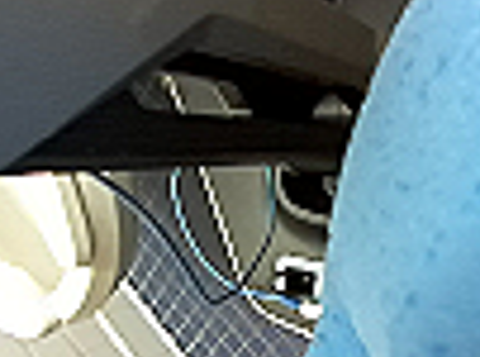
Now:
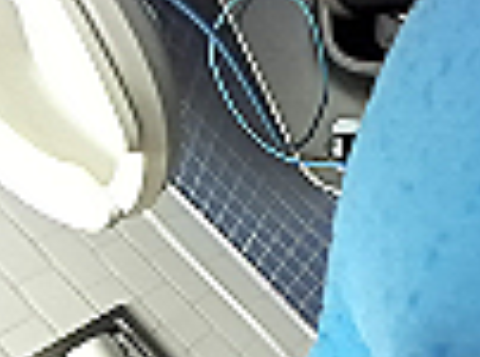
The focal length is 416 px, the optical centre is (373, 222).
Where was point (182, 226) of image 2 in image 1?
[127, 321]
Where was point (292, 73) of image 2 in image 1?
[246, 209]
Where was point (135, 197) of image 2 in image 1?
[78, 305]
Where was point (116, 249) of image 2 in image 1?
[49, 344]
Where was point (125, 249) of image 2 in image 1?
[60, 344]
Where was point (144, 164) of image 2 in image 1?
[92, 276]
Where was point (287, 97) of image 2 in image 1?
[240, 227]
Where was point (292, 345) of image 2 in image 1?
out of view
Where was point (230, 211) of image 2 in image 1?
[179, 309]
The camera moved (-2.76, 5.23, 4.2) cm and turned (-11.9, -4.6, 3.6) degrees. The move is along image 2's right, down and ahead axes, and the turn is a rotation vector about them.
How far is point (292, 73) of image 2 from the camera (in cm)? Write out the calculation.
Same point in image 1: (246, 209)
Lens distortion: small
Without the rotation = (246, 209) rotated by (11.9, 4.6, -3.6) degrees = (276, 129)
Parallax in y = 129 - 73 = 56 px
Pixels from centre = 129 - 222 = -93 px
Depth = (focal length * move down - pixels from centre * move ahead) / parallax = (416 * 5.23 - (-93) * 4.2) / 56 = (2175.68 - (-390.6)) / 56 = 2566.28 / 56 = 45.8 cm
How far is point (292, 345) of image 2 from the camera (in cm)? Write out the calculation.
Same point in image 1: out of view, so can't triangulate
Depth by eye: about 106.3 cm
